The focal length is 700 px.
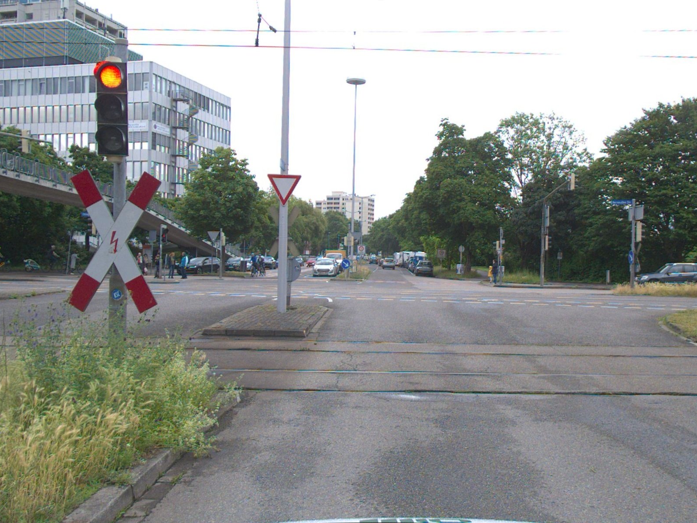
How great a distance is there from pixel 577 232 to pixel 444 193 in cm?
1242

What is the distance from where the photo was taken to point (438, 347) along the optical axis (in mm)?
12429

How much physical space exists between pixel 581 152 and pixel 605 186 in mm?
11202

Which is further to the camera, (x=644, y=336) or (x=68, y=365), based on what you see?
(x=644, y=336)

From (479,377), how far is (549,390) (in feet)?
3.93

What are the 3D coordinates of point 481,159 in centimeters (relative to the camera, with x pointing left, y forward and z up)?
(-1315, 6901, 959)

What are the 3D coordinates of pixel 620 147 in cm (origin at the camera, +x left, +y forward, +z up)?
(-2137, 5438, 852)

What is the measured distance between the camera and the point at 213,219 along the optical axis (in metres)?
51.1

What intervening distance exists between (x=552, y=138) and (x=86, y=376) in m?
65.1

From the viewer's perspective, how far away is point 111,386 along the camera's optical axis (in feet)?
17.7

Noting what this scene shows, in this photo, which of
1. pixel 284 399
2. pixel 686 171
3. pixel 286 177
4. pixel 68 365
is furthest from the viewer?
pixel 686 171

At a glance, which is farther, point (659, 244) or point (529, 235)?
point (529, 235)

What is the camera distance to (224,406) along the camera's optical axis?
21.8 ft

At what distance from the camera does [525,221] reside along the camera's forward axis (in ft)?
199

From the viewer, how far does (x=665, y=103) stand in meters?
53.2

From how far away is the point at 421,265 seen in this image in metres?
71.9

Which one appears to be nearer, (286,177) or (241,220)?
(286,177)

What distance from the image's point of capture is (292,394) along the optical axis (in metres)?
8.01

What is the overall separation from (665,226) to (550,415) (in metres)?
51.9

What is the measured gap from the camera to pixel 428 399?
7673 millimetres

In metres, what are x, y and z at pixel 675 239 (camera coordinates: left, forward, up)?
(-24.57, 51.85, 1.61)

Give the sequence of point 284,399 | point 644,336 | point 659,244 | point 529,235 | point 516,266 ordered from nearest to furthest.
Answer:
point 284,399, point 644,336, point 659,244, point 529,235, point 516,266

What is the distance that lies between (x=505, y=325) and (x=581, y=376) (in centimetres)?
612
